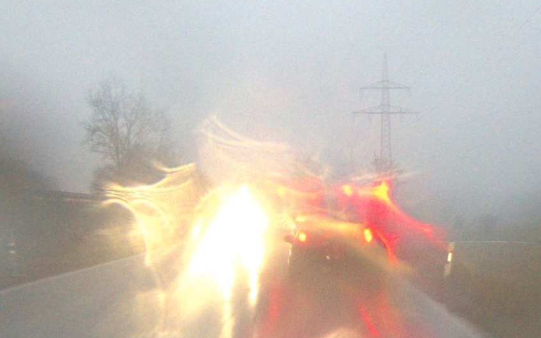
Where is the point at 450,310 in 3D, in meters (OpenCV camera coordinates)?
(2.87, 2.15, 16.31)

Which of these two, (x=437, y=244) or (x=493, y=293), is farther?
(x=437, y=244)

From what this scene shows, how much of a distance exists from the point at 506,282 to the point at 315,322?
351 cm

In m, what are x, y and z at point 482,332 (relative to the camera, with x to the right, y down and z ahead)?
(2.78, 2.05, 13.37)

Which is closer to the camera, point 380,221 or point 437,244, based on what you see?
point 380,221

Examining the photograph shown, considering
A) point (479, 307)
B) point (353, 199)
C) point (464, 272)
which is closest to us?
point (479, 307)

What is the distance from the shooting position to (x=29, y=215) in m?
22.9

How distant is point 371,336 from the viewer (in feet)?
56.0

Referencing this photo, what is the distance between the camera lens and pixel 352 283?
56.3 feet

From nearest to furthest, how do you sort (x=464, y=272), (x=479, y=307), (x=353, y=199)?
1. (x=479, y=307)
2. (x=353, y=199)
3. (x=464, y=272)

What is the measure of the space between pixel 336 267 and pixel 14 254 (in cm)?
858

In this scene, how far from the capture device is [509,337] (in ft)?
40.8

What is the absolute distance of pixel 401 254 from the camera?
676 inches

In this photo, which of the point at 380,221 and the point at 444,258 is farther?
the point at 444,258

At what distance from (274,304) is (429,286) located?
6.81 metres

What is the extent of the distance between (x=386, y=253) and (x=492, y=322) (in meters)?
3.01

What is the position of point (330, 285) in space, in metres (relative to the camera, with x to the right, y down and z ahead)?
(1.00, 1.85, 17.18)

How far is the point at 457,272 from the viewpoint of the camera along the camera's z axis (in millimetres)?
22749

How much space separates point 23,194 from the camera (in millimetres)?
22931

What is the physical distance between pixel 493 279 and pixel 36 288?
10120mm

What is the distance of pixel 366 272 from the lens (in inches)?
678

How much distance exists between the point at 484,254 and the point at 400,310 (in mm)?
6231

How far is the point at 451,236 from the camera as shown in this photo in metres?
22.9
